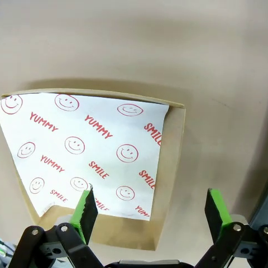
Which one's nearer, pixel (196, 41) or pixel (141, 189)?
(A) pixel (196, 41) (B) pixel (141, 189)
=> A
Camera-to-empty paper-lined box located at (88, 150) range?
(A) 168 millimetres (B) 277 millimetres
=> A
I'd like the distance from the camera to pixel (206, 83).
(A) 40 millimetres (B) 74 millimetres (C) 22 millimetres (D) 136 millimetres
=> D
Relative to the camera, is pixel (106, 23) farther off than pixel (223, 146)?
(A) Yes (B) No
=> B
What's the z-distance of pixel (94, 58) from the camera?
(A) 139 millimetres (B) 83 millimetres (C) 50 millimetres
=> A
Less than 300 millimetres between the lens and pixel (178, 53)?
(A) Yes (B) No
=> A
